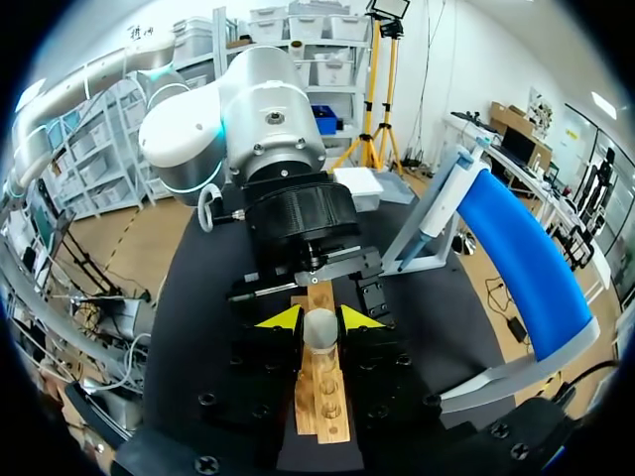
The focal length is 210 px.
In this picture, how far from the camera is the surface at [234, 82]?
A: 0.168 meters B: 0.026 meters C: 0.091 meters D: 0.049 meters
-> A
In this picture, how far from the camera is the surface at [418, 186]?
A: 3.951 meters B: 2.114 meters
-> B
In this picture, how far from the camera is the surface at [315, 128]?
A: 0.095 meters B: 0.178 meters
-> B
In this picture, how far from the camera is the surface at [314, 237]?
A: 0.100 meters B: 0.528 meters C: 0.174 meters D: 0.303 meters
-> A
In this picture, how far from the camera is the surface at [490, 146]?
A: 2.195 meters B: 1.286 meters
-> B
